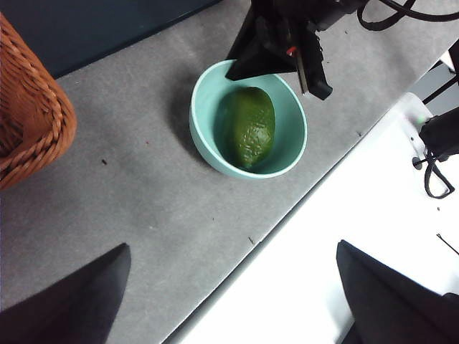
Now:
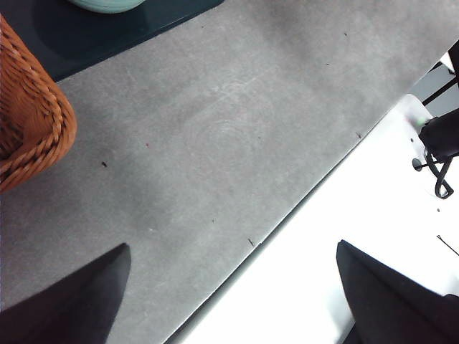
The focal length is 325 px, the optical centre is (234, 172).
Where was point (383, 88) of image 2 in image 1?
[383, 87]
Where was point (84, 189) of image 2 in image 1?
[84, 187]
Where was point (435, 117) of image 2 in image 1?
[435, 116]
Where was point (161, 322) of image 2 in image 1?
[160, 320]
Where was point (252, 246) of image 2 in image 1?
[252, 244]
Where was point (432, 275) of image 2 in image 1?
[432, 274]
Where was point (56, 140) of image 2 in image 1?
[55, 138]
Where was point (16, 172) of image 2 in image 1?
[15, 169]
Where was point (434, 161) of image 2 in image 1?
[434, 159]
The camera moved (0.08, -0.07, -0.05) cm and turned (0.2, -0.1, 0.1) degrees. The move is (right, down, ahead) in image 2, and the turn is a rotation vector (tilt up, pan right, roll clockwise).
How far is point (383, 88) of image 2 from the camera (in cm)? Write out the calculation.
Match in image 1: (383, 87)
Lens distortion: small
Corrected for the turn = (383, 87) rotated by (-0.2, 0.1, -0.1) degrees = (383, 88)
Shift in x = 383 - 383 = 0 px, too small to triangulate
Depth by eye ≈ 48.6 cm
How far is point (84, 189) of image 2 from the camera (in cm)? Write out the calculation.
Match in image 1: (84, 187)
Lens distortion: small
Corrected for the turn = (84, 187) rotated by (-0.2, 0.1, -0.1) degrees = (85, 188)
Shift in x = 85 - 84 = 1 px, too small to triangulate
Depth by eye ≈ 27.7 cm
